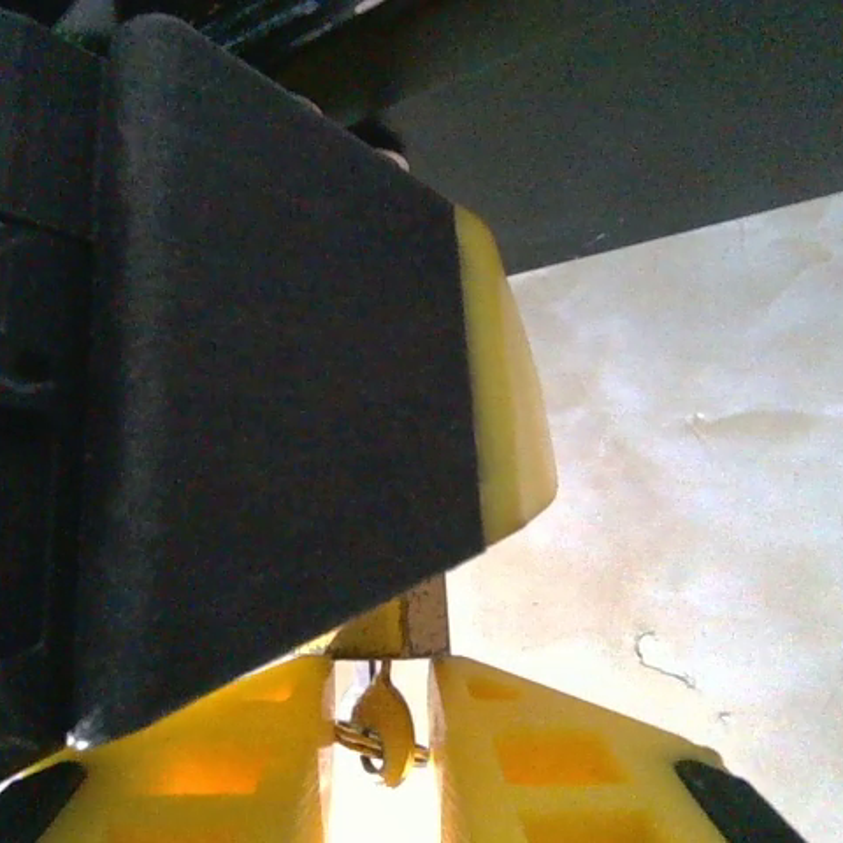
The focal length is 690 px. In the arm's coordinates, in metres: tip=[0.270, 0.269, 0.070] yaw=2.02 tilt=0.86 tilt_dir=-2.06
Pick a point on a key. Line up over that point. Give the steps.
Key: pixel (381, 724)
Where the gripper would land: (382, 689)
Gap right in the picture ≈ 0.003 m
Gap up in the picture ≈ -0.004 m
Picture right, in the arm's axes = (cos(yaw), sin(yaw)) = (cos(2.02), sin(2.02)) = (-0.434, 0.901)
Picture up, in the arm's axes = (-sin(yaw), cos(yaw)) = (-0.901, -0.434)
Move = gap right · picture right + gap up · picture up = 0.003 · (-0.434, 0.901) + (-0.004) · (-0.901, -0.434) = (0.002, 0.004) m
Target = tip + move = (0.270, 0.269) + (0.002, 0.004) = (0.272, 0.273) m
Distance to move = √(0.002² + 0.004²) = 0.004 m
Lined up before the move (within 0.02 m)? 0.004 < 0.02, so yes
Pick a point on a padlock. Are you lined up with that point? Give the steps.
Padlock: pixel (413, 619)
Where the gripper would land: (382, 689)
Gap right in the picture ≈ 0.010 m
Gap up in the picture ≈ 0.010 m
Picture right, in the arm's axes = (cos(yaw), sin(yaw)) = (cos(2.02), sin(2.02)) = (-0.434, 0.901)
Picture up, in the arm's axes = (-sin(yaw), cos(yaw)) = (-0.901, -0.434)
Move = gap right · picture right + gap up · picture up = 0.010 · (-0.434, 0.901) + 0.010 · (-0.901, -0.434) = (-0.013, 0.005) m
Target = tip + move = (0.270, 0.269) + (-0.013, 0.005) = (0.257, 0.274) m
Distance to move = √((-0.013)² + 0.005²) = 0.014 m
Lined up (within 0.02 m)? 0.014 < 0.02, so yes
